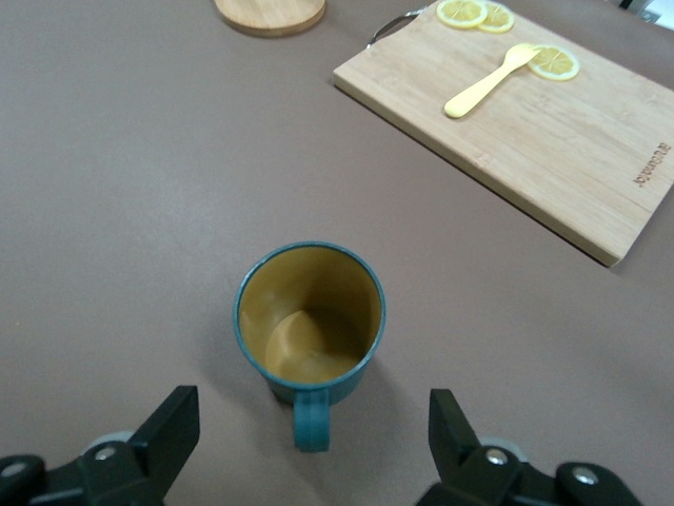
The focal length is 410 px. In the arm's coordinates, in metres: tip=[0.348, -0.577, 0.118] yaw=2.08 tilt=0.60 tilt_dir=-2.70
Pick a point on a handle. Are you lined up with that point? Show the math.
Handle: pixel (312, 406)
Where the gripper would land if it went straight down: (316, 425)
Offset right in the image ≈ -0.002 m
Offset up in the image ≈ 0.009 m
Image right, in the arm's axes = (cos(yaw), sin(yaw)) = (cos(2.08), sin(2.08)) = (-0.487, 0.873)
Image up, in the arm's axes = (-sin(yaw), cos(yaw)) = (-0.873, -0.487)
Move = offset right × image right + offset up × image up = -0.002 × (-0.487, 0.873) + 0.009 × (-0.873, -0.487) = (-0.007, -0.006) m
Goal = tip + move = (0.348, -0.577) + (-0.007, -0.006) = (0.341, -0.583) m
Length of the move = √((-0.007)² + (-0.006)²) = 0.009 m
Lined up (within 0.02 m)? 0.009 < 0.02, so yes
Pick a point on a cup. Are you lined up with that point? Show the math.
Cup: pixel (310, 306)
Where the gripper would land if it went straight down: (316, 425)
Offset right in the image ≈ -0.007 m
Offset up in the image ≈ 0.096 m
Image right, in the arm's axes = (cos(yaw), sin(yaw)) = (cos(2.08), sin(2.08)) = (-0.487, 0.873)
Image up, in the arm's axes = (-sin(yaw), cos(yaw)) = (-0.873, -0.487)
Move = offset right × image right + offset up × image up = -0.007 × (-0.487, 0.873) + 0.096 × (-0.873, -0.487) = (-0.080, -0.053) m
Goal = tip + move = (0.348, -0.577) + (-0.080, -0.053) = (0.268, -0.630) m
Length of the move = √((-0.080)² + (-0.053)²) = 0.096 m
Lined up (within 0.02 m)? 0.096 ≥ 0.02, so no
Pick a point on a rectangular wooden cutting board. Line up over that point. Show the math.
Rectangular wooden cutting board: pixel (576, 150)
Where the gripper would land if it went straight down: (316, 425)
Offset right in the image ≈ 0.245 m
Offset up in the image ≈ 0.250 m
Image right, in the arm's axes = (cos(yaw), sin(yaw)) = (cos(2.08), sin(2.08)) = (-0.487, 0.873)
Image up, in the arm's axes = (-sin(yaw), cos(yaw)) = (-0.873, -0.487)
Move = offset right × image right + offset up × image up = 0.245 × (-0.487, 0.873) + 0.250 × (-0.873, -0.487) = (-0.338, 0.092) m
Goal = tip + move = (0.348, -0.577) + (-0.338, 0.092) = (0.010, -0.485) m
Length of the move = √((-0.338)² + 0.092²) = 0.350 m
Lined up already (within 0.02 m)? 0.350 ≥ 0.02, so no
